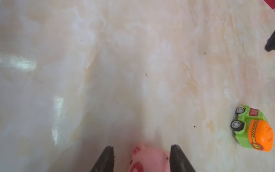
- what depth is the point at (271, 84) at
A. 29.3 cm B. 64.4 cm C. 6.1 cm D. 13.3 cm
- A
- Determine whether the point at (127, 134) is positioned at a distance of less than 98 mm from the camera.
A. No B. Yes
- A
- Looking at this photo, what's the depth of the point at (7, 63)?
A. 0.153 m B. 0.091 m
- B
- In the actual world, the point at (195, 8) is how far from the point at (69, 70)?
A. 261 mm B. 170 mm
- B
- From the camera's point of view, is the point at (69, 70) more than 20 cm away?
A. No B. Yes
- A
